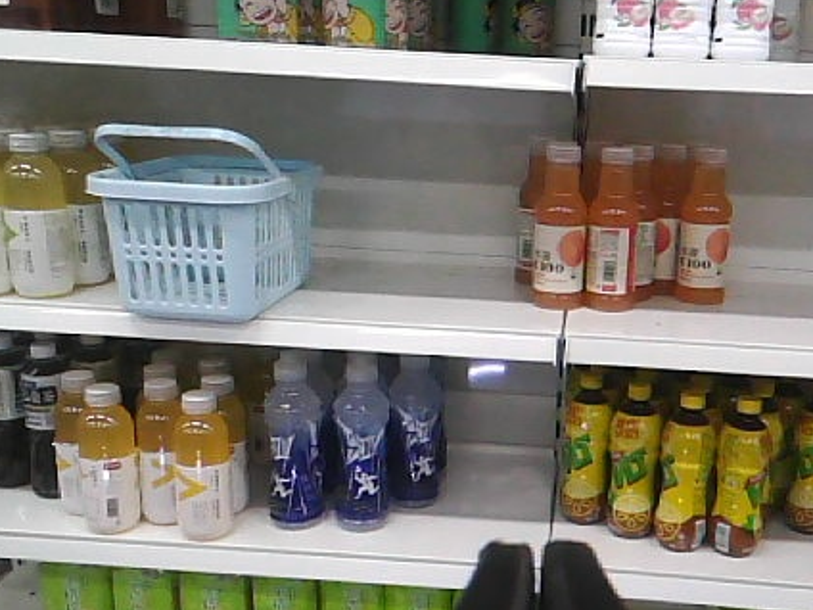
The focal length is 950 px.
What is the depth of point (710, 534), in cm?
121.8
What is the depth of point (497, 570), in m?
0.109
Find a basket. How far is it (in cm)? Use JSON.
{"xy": [209, 231], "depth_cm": 100.7}
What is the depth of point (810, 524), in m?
1.262
